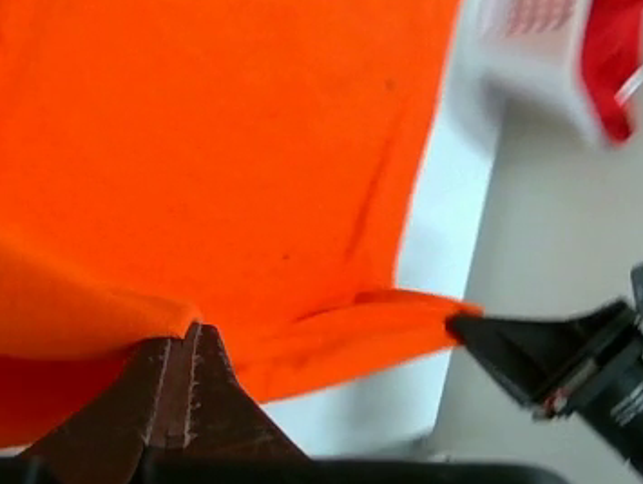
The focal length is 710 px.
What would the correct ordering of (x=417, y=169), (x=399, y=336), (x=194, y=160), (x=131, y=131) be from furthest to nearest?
(x=417, y=169)
(x=399, y=336)
(x=194, y=160)
(x=131, y=131)

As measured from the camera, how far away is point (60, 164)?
28.9 cm

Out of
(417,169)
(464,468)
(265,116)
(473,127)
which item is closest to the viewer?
(464,468)

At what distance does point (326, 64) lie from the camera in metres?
0.46

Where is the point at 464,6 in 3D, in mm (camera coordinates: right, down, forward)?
(128, -214, 677)

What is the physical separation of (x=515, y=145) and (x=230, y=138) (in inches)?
21.38

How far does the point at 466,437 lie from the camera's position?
2.777 ft

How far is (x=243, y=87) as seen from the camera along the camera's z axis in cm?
39.3

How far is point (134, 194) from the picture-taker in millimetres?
332

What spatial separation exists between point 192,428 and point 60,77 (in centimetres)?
23.4

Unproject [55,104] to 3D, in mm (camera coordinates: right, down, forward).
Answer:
(-110, -57, 282)

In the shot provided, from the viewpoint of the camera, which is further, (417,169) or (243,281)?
(417,169)

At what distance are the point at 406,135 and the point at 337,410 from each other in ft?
0.76

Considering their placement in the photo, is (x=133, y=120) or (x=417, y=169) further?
(x=417, y=169)

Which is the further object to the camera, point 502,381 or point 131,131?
point 502,381

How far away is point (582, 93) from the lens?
0.67 m

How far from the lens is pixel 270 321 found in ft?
1.47

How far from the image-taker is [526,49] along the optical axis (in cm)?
65.4

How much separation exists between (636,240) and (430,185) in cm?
26.6

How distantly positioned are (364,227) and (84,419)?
45.7cm

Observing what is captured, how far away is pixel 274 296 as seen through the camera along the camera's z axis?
0.45 meters

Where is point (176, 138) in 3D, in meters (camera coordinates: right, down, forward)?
(-0.073, -0.052, 0.352)

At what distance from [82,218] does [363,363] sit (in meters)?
0.25
